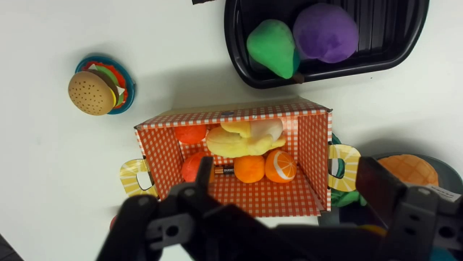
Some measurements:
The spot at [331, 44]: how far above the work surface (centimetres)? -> 7
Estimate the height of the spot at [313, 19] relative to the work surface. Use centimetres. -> 6
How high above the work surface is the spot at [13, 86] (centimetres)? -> 0
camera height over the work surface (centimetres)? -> 41
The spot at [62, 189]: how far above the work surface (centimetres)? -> 0
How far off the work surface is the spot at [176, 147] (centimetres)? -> 3
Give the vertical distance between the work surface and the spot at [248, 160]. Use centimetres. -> 5
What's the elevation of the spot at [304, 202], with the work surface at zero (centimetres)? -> 9
